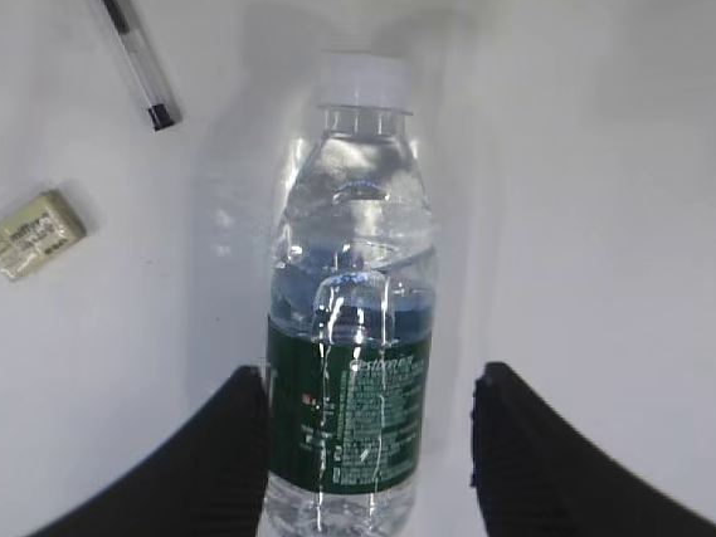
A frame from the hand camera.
If I drew a straight line from the eraser @ [32, 234] to point [136, 45], how long would it be? -> Roughly 82 millimetres.
I wonder if the eraser @ [32, 234] is further away from the camera than point [365, 336]. -> Yep.
Let me check the distance from point [295, 458] to point [293, 533]. -> Around 34 millimetres.
Judging from the image, how far is point [633, 221] from point [607, 5]? -> The distance is about 86 millimetres.
Depth to point [295, 458], please. -> 219 millimetres from the camera.
Q: distance between point [365, 336] and point [312, 175]? -> The distance is about 61 millimetres.
Work out how far point [136, 45] is from the camera's viewpoint. -> It's 235 millimetres away.
Work out how far point [293, 533] is from the camera's viewpoint. -> The camera is 232 millimetres from point [293, 533].
